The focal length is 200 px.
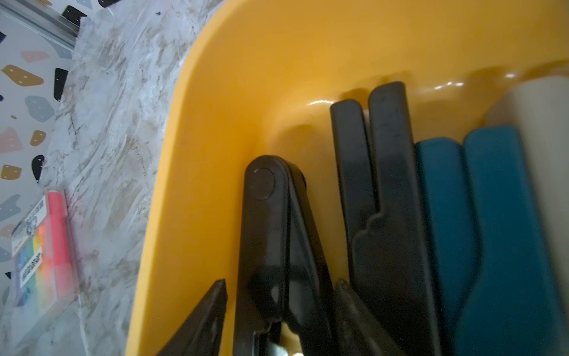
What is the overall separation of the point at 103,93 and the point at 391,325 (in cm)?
37.0

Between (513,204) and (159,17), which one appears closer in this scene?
(513,204)

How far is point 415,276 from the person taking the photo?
0.08 meters

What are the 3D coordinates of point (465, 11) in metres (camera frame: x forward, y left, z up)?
(0.077, -0.072, 0.060)

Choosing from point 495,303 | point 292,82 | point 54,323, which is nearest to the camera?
point 495,303

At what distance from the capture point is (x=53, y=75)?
34.3 centimetres

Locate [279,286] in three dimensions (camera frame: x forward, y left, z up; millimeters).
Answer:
(91, 0, -46)

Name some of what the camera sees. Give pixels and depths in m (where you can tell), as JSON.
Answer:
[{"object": "mustard-yellow storage box", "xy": [246, 77]}, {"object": "rainbow-striped highlighter packet", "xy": [46, 246], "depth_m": 0.223}]

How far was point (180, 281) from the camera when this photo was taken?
0.08 m

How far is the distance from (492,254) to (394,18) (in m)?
0.09

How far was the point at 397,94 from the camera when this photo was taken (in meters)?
0.09

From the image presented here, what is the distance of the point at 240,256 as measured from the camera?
0.10 meters

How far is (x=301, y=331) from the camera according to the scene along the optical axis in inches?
3.41

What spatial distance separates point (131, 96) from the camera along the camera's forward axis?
0.773 feet

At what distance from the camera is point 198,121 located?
0.09 m

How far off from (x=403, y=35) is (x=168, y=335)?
15.1cm

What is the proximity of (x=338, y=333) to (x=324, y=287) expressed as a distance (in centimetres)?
1.8
